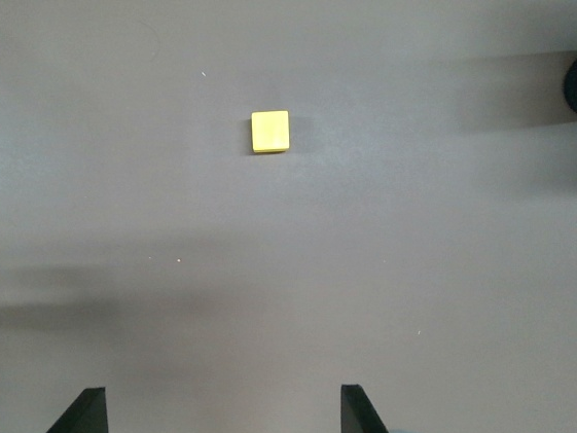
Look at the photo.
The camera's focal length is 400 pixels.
Prompt: Determine the axial distance between the fingertips and the yellow block at (269,125).
Response: about 396 mm

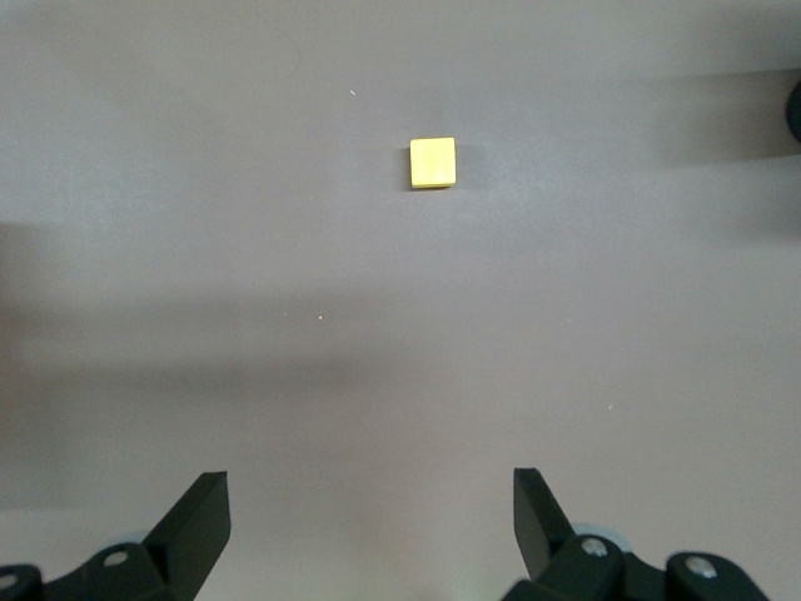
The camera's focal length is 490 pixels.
Prompt: Determine the axial distance between the fingertips and the yellow block at (432,153).
Response: about 399 mm

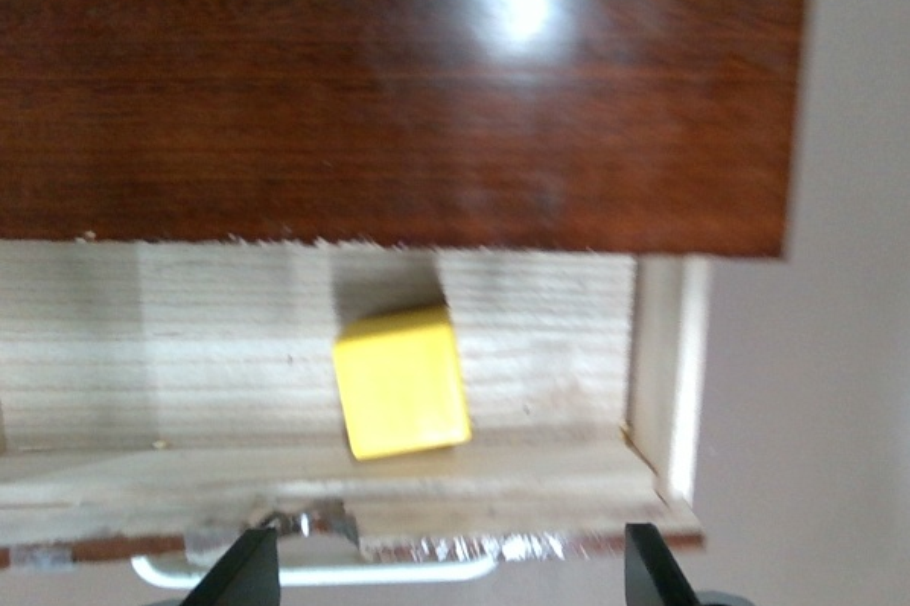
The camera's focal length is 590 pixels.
Prompt: Determine the axial distance between the fingertips and the white handle at (171,573).
Response: about 89 mm

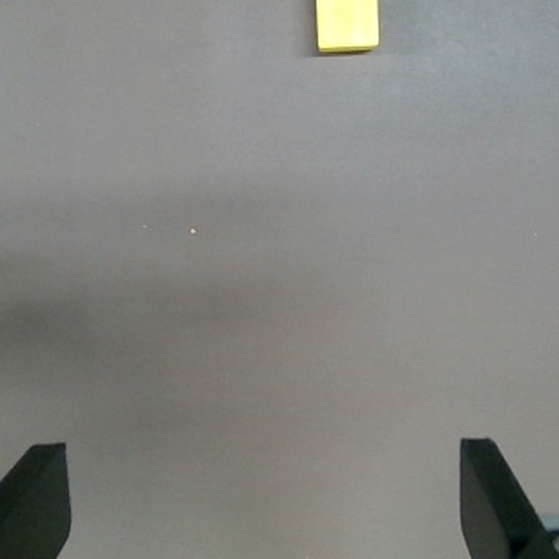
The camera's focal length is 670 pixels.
Prompt: Determine the axial distance between the fingertips and the yellow block at (348,26).
Response: about 398 mm

